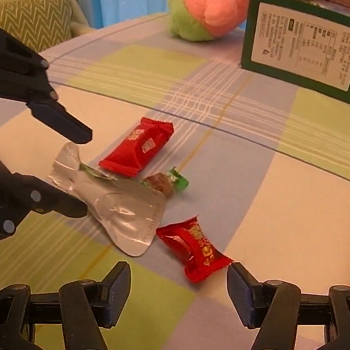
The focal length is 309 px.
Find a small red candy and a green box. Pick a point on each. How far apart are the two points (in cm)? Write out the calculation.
Small red candy: at (196, 246), depth ≈ 20.1 cm
Green box: at (315, 45), depth ≈ 36.3 cm
Difference in the image plane ≈ 30.2 cm
Depth difference = 36.3 - 20.1 = 16.2 cm
Straight-line distance = √(difference in the image plane² + depth difference²) = √(30.2² + 16.2²) = 34.3 cm
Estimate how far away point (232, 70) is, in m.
0.431
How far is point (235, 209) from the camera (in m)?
0.247
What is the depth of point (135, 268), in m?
0.207
